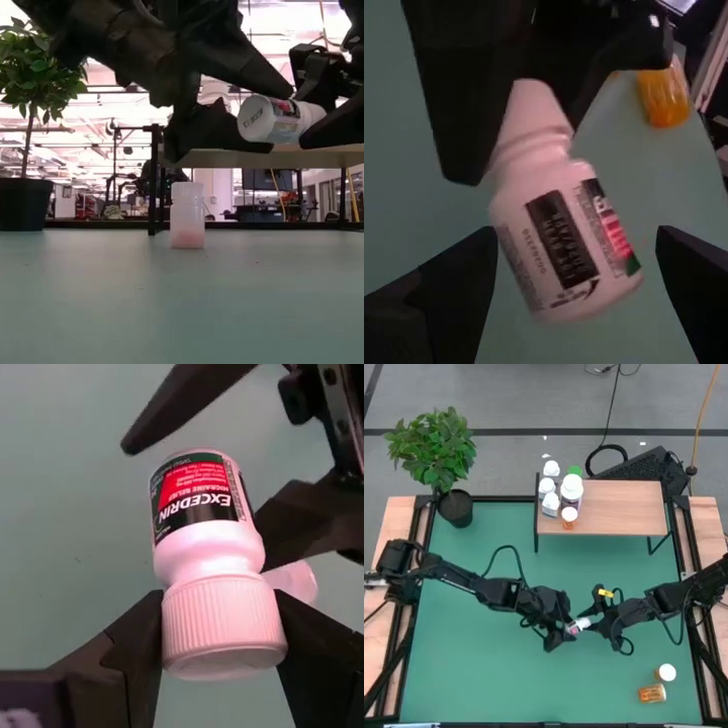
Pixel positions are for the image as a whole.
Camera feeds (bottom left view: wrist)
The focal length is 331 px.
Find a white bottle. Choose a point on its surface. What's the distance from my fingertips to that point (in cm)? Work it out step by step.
Where the fingertips would meet: at (214, 601), depth ≈ 10.9 cm
White bottle: at (210, 554), depth ≈ 9.5 cm
Ahead = object depth - fingertip depth = 9.5 - 10.9 = -1.4 cm
Right of the fingertips ≈ -0.3 cm
Down from the fingertips ≈ -1.6 cm
Total distance = sqrt(ahead^2 + right^2 + down^2) = sqrt((-1.4)^2 + (-0.3)^2 + (-1.6)^2) = 2.1 cm
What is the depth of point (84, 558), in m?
0.192
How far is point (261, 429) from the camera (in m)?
0.379
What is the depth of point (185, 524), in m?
0.098
